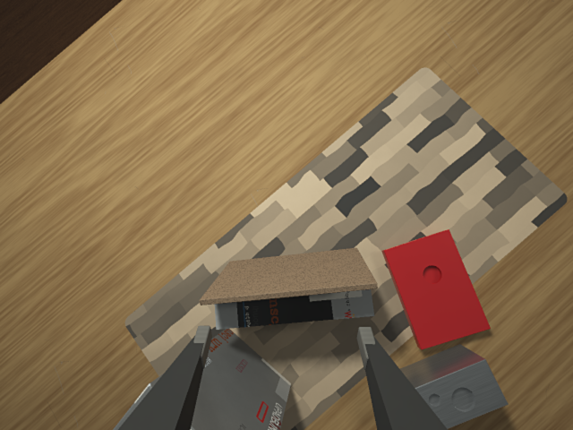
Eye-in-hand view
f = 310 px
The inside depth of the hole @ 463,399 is 4 millimeters.
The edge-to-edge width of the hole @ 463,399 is 19 millimeters.
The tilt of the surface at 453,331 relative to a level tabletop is 0 degrees.
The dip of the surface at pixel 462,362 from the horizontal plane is 90 degrees.
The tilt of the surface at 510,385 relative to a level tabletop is 0 degrees.
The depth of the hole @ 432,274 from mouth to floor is 5 millimeters.
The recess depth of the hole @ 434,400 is 4 millimeters.
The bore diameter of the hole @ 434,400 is 10 millimeters.
